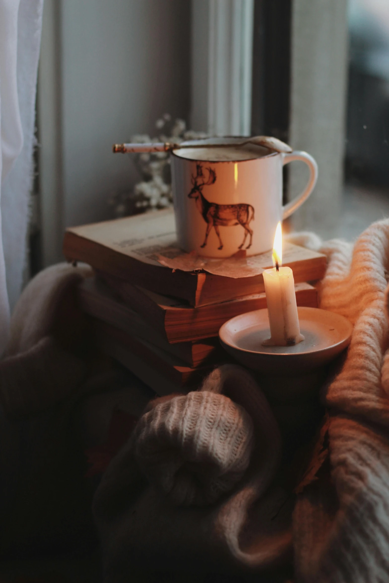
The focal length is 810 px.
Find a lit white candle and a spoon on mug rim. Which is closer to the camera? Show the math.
Lit white candle: at (281, 300), depth: about 52.6 cm
Spoon on mug rim: at (203, 144), depth: about 63.0 cm
Depths: 52.6 < 63.0
Answer: lit white candle
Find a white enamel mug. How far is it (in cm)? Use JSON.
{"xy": [231, 197], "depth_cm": 59.2}
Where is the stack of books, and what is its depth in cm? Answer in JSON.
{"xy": [171, 296], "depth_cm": 57.9}
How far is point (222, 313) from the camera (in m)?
0.571
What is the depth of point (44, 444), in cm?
66.4
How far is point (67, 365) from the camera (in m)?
0.672
